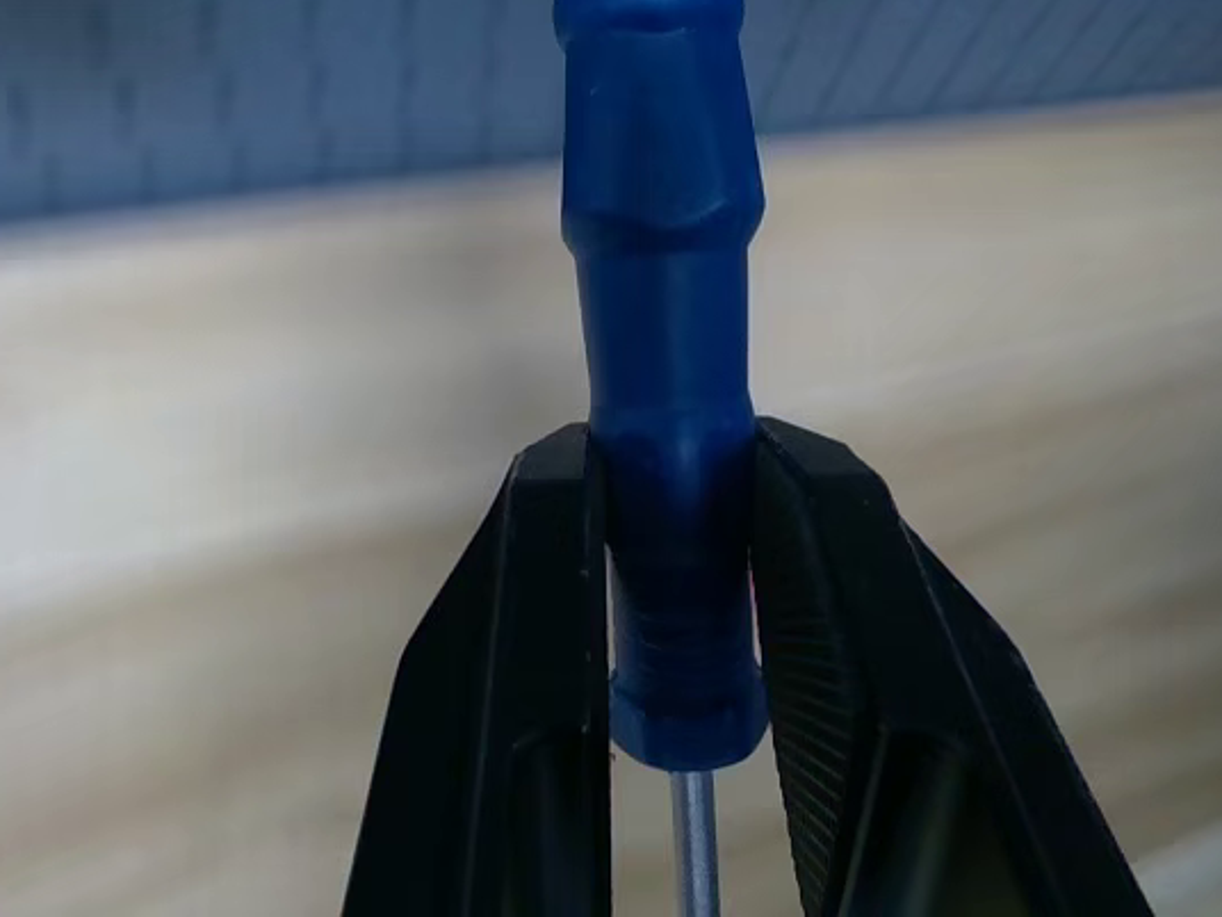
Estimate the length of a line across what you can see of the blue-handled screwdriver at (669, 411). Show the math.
Physical span ≈ 1.7 cm
Opposite edges: (592, 414), (751, 408)
Apparent span = √((751 − 592)² + (414 − 408)²) = 159 px
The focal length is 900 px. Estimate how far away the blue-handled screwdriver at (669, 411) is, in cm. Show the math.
Depth = focal length × physical span ÷ apparent span = 900 × 1.7 ÷ 159 = 9.6 cm
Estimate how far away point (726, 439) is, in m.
0.092
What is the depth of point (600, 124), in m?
0.088
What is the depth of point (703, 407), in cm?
9.1
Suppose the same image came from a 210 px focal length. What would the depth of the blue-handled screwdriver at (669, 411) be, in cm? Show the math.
Depth = focal length × physical span ÷ apparent span = 210 × 1.7 ÷ 159 = 2.2 cm
